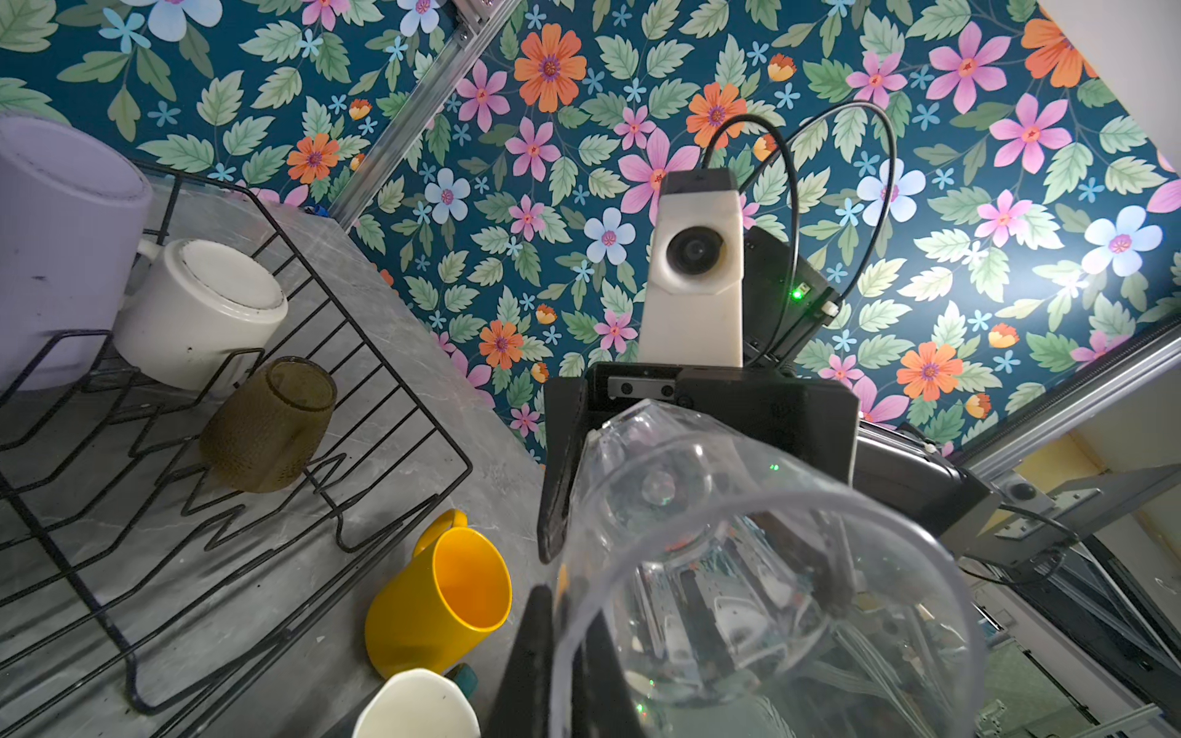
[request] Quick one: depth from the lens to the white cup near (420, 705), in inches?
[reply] 9.4 in.
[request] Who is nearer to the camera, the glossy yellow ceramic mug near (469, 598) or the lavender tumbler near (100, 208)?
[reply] The lavender tumbler.
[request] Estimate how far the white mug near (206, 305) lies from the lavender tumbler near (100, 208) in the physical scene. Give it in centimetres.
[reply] 8.3 cm.
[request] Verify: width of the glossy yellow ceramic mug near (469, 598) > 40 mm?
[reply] Yes.
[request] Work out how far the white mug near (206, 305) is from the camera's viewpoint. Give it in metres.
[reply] 0.288 m.
